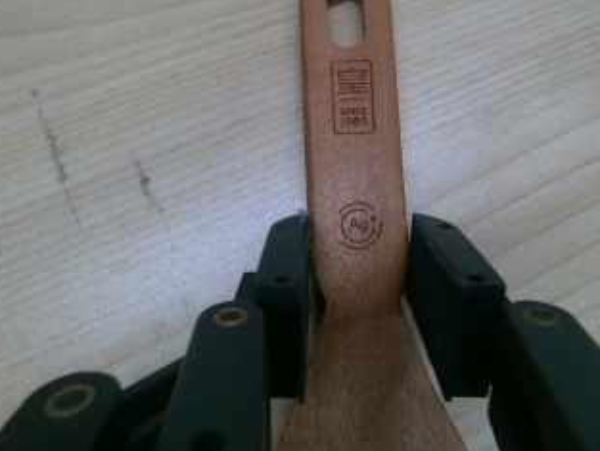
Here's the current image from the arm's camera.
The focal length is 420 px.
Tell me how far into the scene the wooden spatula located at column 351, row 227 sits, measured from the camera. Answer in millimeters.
roughly 89 millimeters
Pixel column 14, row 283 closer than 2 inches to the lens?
nope
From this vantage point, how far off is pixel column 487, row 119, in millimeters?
roughly 116 millimeters
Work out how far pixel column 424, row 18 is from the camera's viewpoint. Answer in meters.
roughly 0.120 meters
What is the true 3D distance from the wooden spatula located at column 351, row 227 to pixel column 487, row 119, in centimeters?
roughly 5.8 centimeters
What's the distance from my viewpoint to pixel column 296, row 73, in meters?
roughly 0.120 meters
